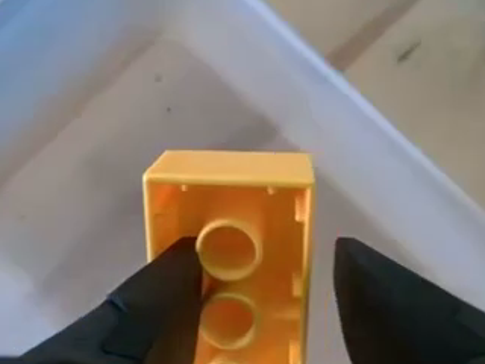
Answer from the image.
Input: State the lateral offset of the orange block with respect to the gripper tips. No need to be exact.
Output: 10 millimeters left
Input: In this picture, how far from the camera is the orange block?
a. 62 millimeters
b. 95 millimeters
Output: b
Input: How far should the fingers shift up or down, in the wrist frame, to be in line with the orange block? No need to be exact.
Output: 19 millimeters up
